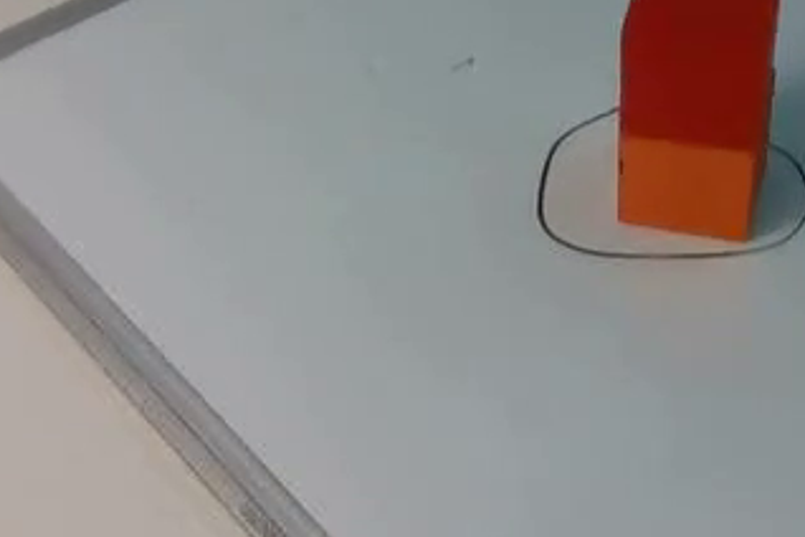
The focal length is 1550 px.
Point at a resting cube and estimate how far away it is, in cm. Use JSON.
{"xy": [699, 24], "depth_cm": 52.5}
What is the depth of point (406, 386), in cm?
54.1
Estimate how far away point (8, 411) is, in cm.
53.9
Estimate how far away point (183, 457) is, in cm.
52.3
